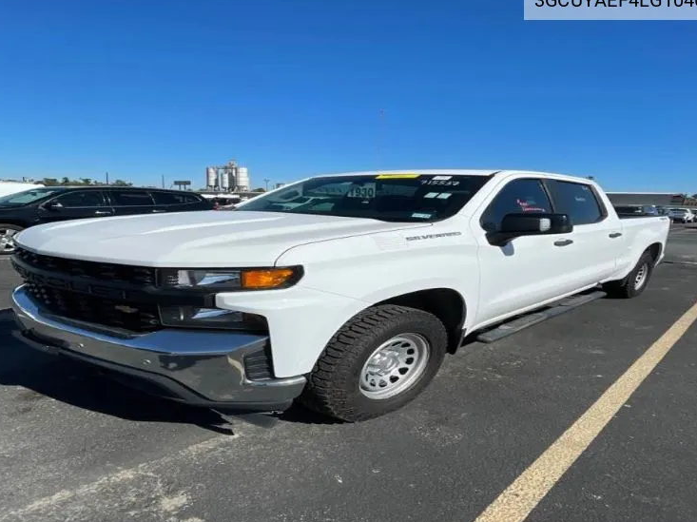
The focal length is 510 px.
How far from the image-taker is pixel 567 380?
3636 millimetres

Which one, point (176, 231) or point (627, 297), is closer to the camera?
point (176, 231)

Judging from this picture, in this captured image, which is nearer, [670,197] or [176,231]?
[176,231]

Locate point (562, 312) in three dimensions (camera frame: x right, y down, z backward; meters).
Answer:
(1.81, 0.43, -4.27)

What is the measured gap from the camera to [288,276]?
228 centimetres

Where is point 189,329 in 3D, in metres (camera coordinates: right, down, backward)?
(-0.71, 0.31, -2.26)

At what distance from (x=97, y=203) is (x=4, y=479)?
8.58m

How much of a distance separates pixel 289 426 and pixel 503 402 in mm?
1382

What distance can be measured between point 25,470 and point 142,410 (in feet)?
2.26

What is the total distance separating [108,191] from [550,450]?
983cm

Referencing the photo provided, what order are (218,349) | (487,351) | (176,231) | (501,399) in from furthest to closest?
1. (487,351)
2. (501,399)
3. (176,231)
4. (218,349)

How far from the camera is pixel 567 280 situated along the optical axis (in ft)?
14.6

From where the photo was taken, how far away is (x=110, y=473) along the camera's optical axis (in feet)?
7.69

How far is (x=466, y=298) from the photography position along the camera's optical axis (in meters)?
3.21

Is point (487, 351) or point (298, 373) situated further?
point (487, 351)

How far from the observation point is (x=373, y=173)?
4372mm

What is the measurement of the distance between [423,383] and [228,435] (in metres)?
1.20

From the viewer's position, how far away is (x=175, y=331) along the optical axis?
2.25 meters

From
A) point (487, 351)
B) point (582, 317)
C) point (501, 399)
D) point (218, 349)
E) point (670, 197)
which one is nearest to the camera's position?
point (218, 349)

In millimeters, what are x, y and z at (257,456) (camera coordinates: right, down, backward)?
(-459, 986, -2520)

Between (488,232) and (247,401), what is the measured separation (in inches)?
77.9

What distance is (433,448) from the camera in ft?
8.67

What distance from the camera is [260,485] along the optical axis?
7.51 feet
